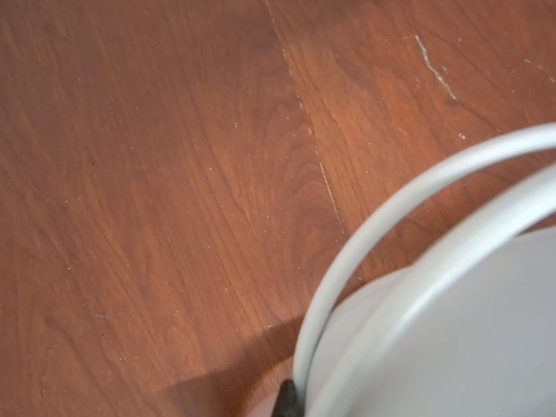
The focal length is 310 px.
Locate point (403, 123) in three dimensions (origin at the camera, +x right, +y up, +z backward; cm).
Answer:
(9.4, 5.8, -22.0)

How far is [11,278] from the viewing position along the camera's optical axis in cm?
27.1

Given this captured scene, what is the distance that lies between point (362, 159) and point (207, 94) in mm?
127

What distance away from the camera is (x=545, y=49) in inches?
8.01

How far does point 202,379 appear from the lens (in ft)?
0.81

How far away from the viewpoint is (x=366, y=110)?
0.735ft

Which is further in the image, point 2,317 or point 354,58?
point 2,317

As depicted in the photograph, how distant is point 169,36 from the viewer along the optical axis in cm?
24.6

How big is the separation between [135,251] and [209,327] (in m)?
0.08

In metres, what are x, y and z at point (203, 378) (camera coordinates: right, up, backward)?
(-0.058, -0.127, -0.248)

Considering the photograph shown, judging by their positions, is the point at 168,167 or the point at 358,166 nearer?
the point at 358,166

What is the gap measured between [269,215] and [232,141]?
0.197ft

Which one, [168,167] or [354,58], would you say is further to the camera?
[168,167]

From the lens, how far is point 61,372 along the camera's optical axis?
266 millimetres

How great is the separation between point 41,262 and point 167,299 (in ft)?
0.35

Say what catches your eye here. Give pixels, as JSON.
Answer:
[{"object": "white headband", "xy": [459, 250]}]

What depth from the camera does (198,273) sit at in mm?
246

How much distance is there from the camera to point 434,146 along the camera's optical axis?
217 mm
